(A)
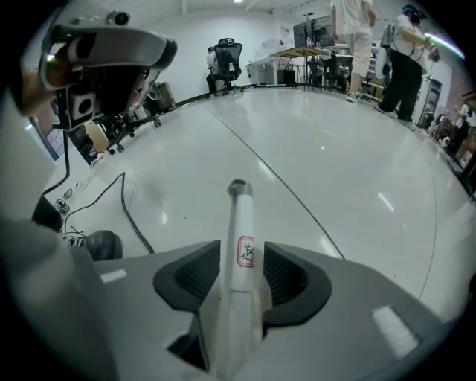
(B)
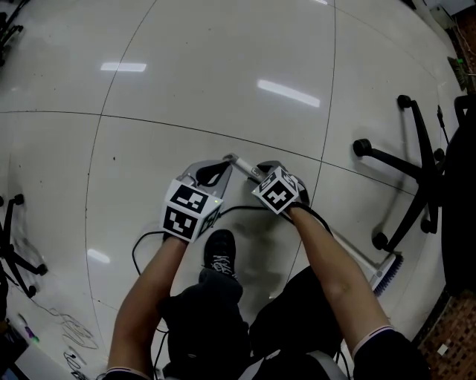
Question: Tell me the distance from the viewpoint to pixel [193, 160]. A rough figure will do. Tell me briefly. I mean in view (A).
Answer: 252 mm from the camera.

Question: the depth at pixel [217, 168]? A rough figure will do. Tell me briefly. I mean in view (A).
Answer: I'd estimate 217 mm.

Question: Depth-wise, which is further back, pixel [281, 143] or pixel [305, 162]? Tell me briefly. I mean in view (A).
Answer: Farther: pixel [281, 143]

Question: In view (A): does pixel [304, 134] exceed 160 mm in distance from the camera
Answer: Yes.

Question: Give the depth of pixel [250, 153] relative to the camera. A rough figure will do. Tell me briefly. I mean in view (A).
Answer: It's about 231 mm away.

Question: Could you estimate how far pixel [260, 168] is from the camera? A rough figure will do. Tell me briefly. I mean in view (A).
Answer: 198 mm, roughly.

